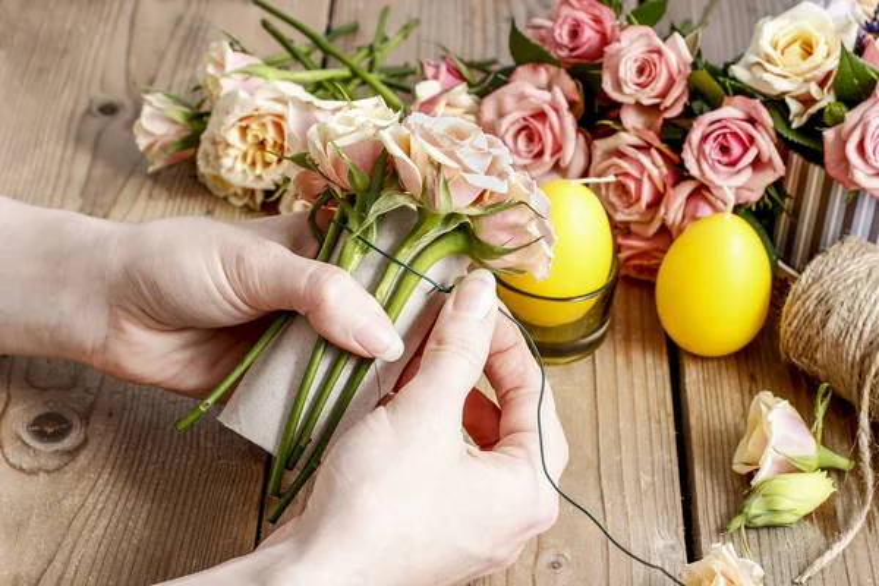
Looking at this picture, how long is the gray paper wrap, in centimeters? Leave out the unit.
10.1
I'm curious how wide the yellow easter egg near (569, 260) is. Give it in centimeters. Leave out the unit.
4.2
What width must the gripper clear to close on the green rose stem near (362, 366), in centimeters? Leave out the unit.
0.5
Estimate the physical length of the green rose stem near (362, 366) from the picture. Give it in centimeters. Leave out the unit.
12.2
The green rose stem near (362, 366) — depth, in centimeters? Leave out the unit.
67.5
